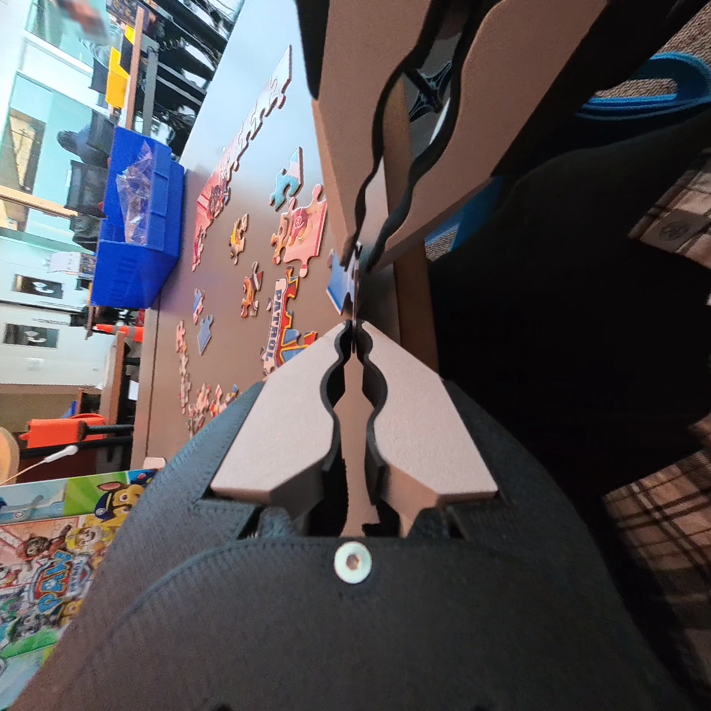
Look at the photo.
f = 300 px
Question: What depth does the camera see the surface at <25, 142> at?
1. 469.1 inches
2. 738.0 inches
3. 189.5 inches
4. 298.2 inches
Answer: 3

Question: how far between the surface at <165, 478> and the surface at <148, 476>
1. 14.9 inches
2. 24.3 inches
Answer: 1

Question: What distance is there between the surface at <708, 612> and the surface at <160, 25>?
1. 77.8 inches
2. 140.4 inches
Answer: 2

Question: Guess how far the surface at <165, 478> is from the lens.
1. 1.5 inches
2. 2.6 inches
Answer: 2

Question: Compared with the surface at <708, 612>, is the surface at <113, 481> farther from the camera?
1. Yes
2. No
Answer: 1

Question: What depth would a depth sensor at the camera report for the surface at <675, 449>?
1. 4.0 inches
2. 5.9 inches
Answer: 2

